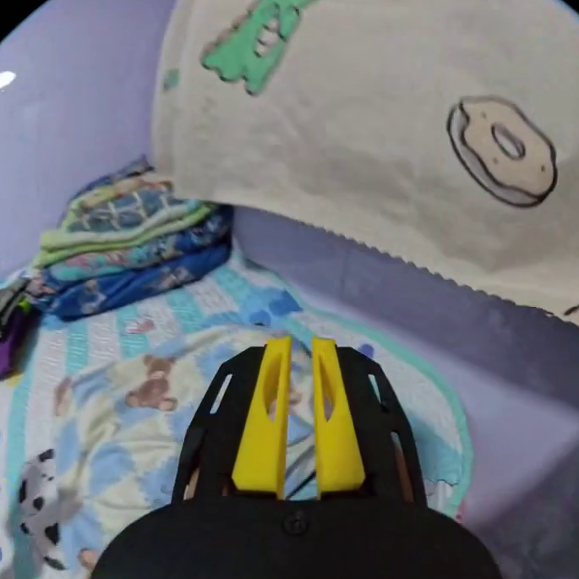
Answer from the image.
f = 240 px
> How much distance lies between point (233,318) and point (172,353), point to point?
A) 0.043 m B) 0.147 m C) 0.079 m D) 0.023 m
B) 0.147 m
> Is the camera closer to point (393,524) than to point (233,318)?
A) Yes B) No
A) Yes
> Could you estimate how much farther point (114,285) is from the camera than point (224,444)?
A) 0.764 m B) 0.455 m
B) 0.455 m
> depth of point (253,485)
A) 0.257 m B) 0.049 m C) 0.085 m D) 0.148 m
B) 0.049 m
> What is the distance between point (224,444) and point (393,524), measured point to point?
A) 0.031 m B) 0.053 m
B) 0.053 m
